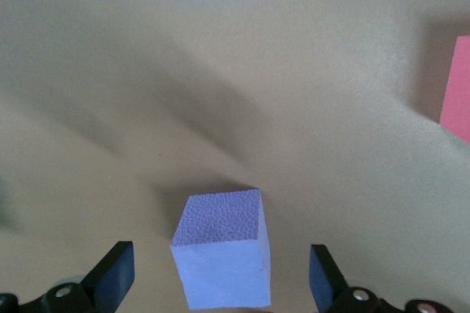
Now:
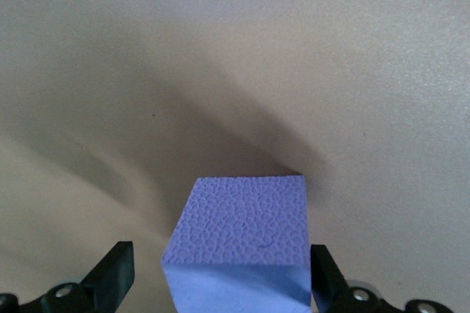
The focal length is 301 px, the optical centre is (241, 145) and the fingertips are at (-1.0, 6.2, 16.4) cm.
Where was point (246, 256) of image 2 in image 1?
[221, 238]
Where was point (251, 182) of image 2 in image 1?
[225, 195]
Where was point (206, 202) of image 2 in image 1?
[196, 211]
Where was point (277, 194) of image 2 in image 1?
[241, 202]
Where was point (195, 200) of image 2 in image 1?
[189, 210]
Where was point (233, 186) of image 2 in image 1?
[213, 199]
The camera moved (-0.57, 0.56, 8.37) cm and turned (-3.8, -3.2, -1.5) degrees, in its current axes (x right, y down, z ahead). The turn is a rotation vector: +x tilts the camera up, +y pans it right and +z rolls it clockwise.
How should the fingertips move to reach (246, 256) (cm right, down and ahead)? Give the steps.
Same point in image 1: (221, 238)
Lens distortion: small
Without the rotation = (221, 238) rotated by (3.8, 3.2, 1.5) degrees = (236, 216)
Disparity in y = 216 - 256 = -40 px
Pixels from centre = 216 - 145 = 71 px
Depth = (focal length × move down - pixels from centre × move ahead) / disparity = (301 × 0.56 - 71 × 8.37) / (-40) = (168.56 - 594.27) / (-40) = -425.71 / (-40) = 10.6 cm
Right of the camera = (x - centre x) × depth / focal length = (246 - 241) × 10.6 / 301 = 0.2 cm
Down from the camera = (y - centre y) × depth / focal length = (256 - 145) × 10.6 / 301 = 3.9 cm
Offset = (right, down, depth) - fingertips = (0.2, 3.9, 10.6) - (-1.0, 6.2, 16.4) = (1.2, -2.3, -5.8) cm
If I closed now, would that point be between the fingertips? no
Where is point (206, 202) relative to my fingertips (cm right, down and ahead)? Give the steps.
Same point in image 1: (196, 211)
Lens distortion: small
Without the rotation = (196, 211) rotated by (3.8, 3.2, 1.5) degrees = (212, 189)
Disparity in y = 189 - 202 = -13 px
Pixels from centre = 189 - 145 = 44 px
Depth = (focal length × move down - pixels from centre × move ahead) / disparity = (301 × 0.56 - 44 × 8.37) / (-13) = (168.56 - 368.28) / (-13) = -199.72 / (-13) = 15.4 cm
Right of the camera = (x - centre x) × depth / focal length = (206 - 241) × 15.4 / 301 = -1.8 cm
Down from the camera = (y - centre y) × depth / focal length = (202 - 145) × 15.4 / 301 = 2.9 cm
Offset = (right, down, depth) - fingertips = (-1.8, 2.9, 15.4) - (-1.0, 6.2, 16.4) = (-0.8, -3.3, -1.0) cm
If I closed now, would that point be between the fingertips? no
